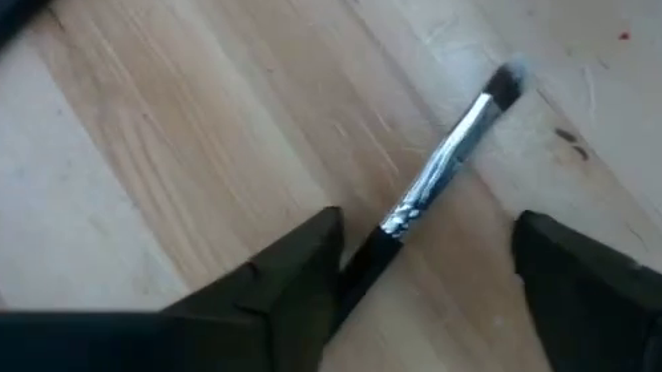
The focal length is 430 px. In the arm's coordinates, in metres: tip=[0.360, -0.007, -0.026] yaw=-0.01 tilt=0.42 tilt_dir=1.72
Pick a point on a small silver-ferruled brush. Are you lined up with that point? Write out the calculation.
Small silver-ferruled brush: at (436, 172)
Spot straight below the gripper: (428, 225)
Offset right in the picture ≈ 0.001 m
Offset up in the picture ≈ 0.014 m
Picture right, in the arm's axes = (cos(yaw), sin(yaw)) = (cos(-0.01), sin(-0.01)) = (1.000, -0.010)
Picture up, in the arm's axes = (-sin(yaw), cos(yaw)) = (0.010, 1.000)
Move = offset right × picture right + offset up × picture up = 0.001 × (1.000, -0.010) + 0.014 × (0.010, 1.000) = (0.001, 0.014) m
Target = tip + move = (0.360, -0.007) + (0.001, 0.014) = (0.361, 0.007) m
Distance to move = √(0.001² + 0.014²) = 0.014 m
Lined up (within 0.02 m)? 0.014 < 0.02, so yes
